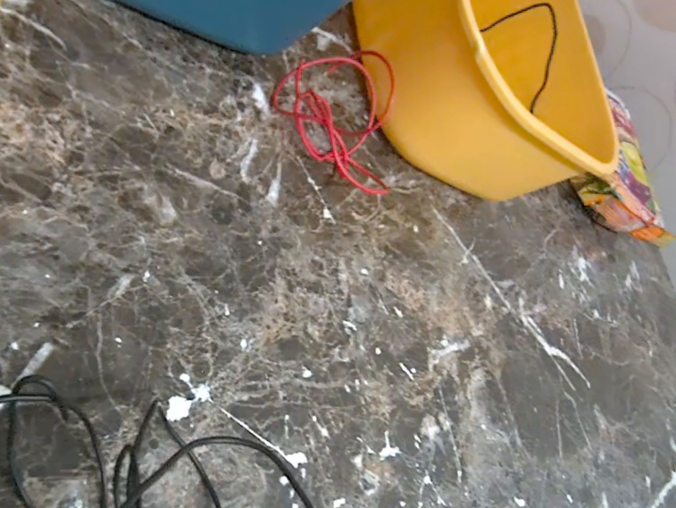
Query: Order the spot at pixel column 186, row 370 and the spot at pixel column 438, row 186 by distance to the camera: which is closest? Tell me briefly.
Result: The spot at pixel column 186, row 370 is closest.
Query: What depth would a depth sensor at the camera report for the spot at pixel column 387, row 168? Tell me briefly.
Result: 35.1 cm.
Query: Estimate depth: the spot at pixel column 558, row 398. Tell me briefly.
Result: Roughly 41.7 cm from the viewpoint.
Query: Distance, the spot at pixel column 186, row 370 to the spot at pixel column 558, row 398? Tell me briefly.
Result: ~28.5 cm
